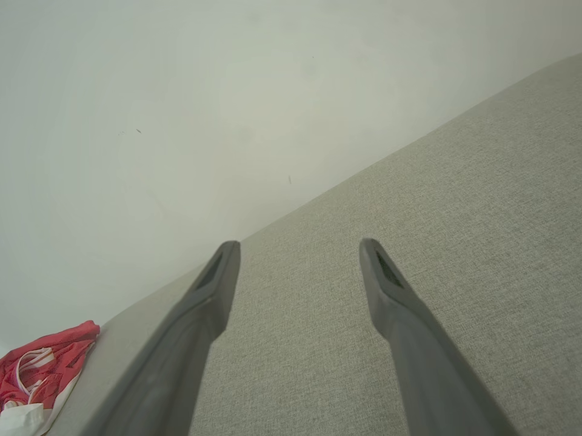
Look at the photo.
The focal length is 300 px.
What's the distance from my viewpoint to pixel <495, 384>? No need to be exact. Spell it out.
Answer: Fourteen centimetres
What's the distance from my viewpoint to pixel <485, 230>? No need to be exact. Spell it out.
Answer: Twenty-one centimetres
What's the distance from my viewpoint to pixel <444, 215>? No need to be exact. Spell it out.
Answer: Twenty-five centimetres
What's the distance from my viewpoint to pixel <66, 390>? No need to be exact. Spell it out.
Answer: Forty-four centimetres
